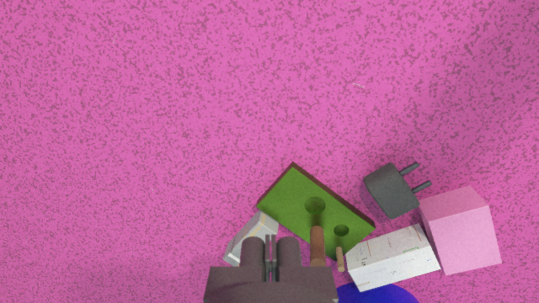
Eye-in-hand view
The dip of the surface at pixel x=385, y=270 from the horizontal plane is 0 degrees.
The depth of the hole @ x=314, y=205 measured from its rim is 0.4 centimetres.
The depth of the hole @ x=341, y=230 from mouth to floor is 0.5 centimetres.
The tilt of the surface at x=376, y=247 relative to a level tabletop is 90 degrees.
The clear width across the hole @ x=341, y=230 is 1.3 centimetres.
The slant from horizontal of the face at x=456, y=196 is 90 degrees.
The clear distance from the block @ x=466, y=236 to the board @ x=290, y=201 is 3.8 centimetres.
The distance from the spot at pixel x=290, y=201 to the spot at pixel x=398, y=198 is 8.4 centimetres.
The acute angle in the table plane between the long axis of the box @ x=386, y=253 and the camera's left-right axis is 29 degrees.
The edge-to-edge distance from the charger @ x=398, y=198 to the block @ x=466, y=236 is 0.7 centimetres.
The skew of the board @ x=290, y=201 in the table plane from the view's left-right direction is 37 degrees.
